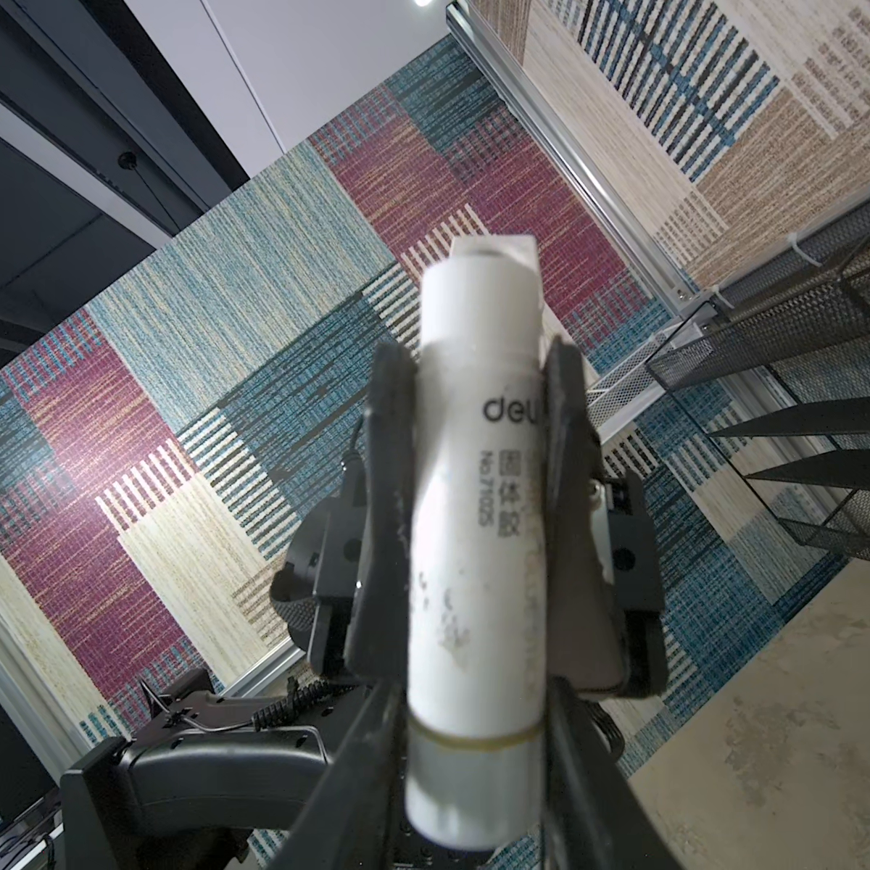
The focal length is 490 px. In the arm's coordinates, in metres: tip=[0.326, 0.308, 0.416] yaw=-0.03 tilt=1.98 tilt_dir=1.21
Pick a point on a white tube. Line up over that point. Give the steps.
White tube: at (475, 526)
Where the gripper would land: (466, 709)
Offset right in the picture ~ 0.022 m
Offset up in the picture ~ -0.017 m (measured in the arm's xy plane; from this camera angle, the point appears above the landing spot)
Picture right, in the arm's axes = (cos(yaw), sin(yaw)) = (cos(-0.03), sin(-0.03)) = (1.000, -0.030)
Picture up, in the arm's axes = (-sin(yaw), cos(yaw)) = (0.030, 1.000)
Move = offset right * picture right + offset up * picture up = 0.022 * (1.000, -0.030) + (-0.017) * (0.030, 1.000) = (0.021, -0.018) m
Target = tip + move = (0.326, 0.308) + (0.021, -0.018) = (0.347, 0.290) m
Length of the move = sqrt(0.021**2 + (-0.018)**2) = 0.028 m
Lined up already (within 0.02 m)? 0.028 >= 0.02, so no
